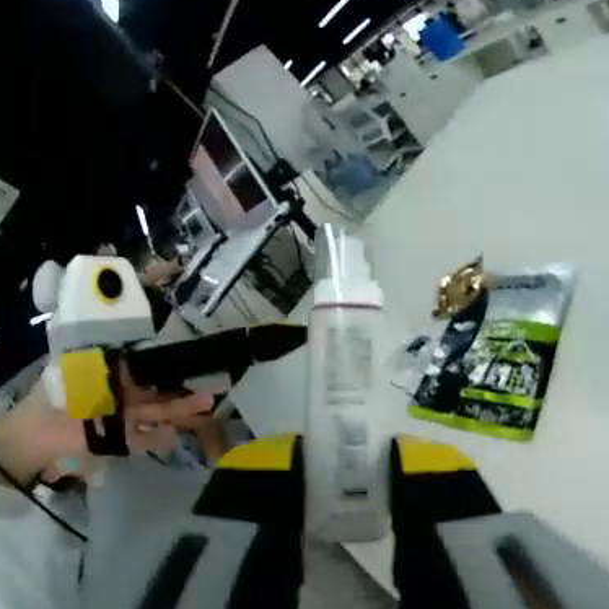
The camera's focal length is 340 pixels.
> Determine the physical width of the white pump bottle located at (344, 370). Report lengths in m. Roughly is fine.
0.02 meters
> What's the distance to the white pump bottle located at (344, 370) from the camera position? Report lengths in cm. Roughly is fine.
11 centimeters
